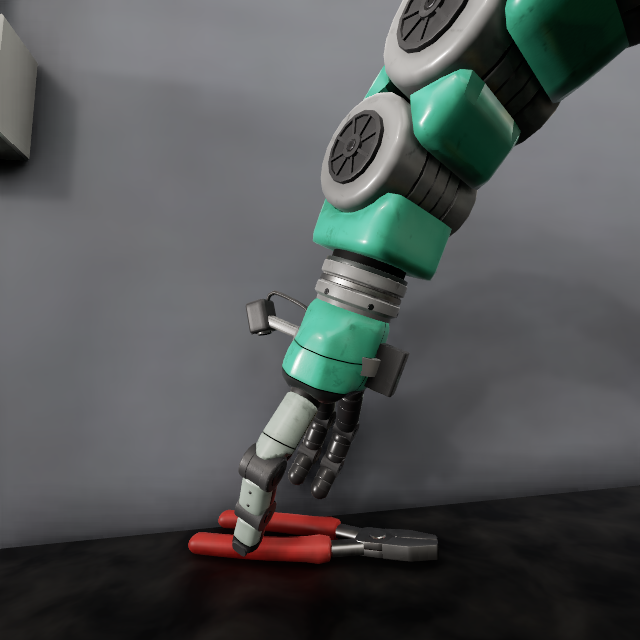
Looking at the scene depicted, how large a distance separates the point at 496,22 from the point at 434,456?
33.4 centimetres

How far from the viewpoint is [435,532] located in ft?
0.917

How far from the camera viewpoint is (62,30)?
1.133ft

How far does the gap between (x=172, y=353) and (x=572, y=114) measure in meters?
0.542

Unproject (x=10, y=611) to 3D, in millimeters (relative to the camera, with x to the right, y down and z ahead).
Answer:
(-171, 161, 198)

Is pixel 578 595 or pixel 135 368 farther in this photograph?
pixel 135 368

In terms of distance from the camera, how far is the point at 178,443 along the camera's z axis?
31.6 cm

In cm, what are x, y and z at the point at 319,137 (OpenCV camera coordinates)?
(-0.1, -19.3, 37.8)

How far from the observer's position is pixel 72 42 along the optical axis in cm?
34.6

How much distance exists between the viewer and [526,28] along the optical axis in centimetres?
16.5

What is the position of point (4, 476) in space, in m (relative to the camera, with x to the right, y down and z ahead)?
(-0.255, 0.127, 0.290)

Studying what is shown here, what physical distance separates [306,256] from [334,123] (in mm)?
152

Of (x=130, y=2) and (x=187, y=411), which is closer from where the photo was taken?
(x=187, y=411)

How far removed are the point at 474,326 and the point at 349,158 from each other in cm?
24.6

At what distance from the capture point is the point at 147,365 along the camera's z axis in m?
0.319

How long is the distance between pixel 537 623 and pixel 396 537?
86 mm

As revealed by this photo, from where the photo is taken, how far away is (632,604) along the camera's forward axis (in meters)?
0.192

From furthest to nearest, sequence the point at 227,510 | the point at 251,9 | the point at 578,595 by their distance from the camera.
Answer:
the point at 251,9, the point at 227,510, the point at 578,595

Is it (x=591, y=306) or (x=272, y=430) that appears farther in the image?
(x=591, y=306)

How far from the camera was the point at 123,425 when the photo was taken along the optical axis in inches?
12.20

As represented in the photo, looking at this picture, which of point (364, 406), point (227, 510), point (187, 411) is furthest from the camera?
point (364, 406)

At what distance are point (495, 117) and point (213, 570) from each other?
1.060ft

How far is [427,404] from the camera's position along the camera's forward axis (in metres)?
0.361
